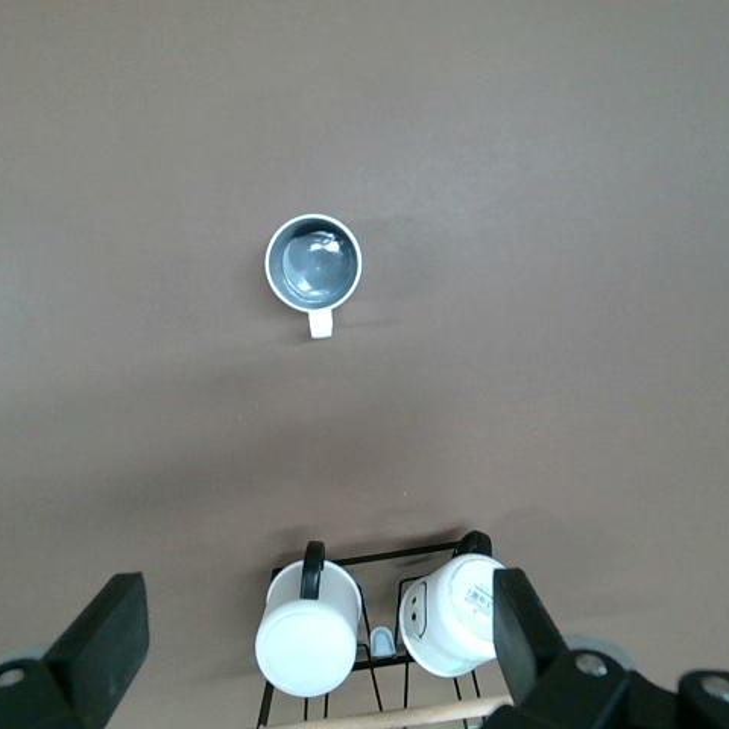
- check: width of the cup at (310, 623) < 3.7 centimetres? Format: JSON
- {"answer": false}
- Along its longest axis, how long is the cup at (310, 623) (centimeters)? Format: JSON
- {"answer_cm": 11.8}
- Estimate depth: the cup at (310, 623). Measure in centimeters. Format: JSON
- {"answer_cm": 49.4}
